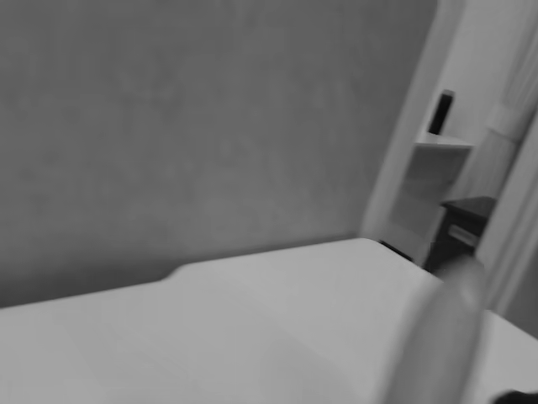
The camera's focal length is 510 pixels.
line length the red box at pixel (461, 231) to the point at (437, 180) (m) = 0.58
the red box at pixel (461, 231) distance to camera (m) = 1.77
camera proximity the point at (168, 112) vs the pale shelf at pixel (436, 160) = point at (168, 112)
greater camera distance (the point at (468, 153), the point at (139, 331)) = point at (468, 153)
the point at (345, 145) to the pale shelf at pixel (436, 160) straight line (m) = 1.66
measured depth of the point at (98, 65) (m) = 0.44
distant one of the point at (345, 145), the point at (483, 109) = point at (483, 109)
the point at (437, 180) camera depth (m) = 2.30
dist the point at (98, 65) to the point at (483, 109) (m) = 2.06
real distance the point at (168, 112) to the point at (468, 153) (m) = 1.99
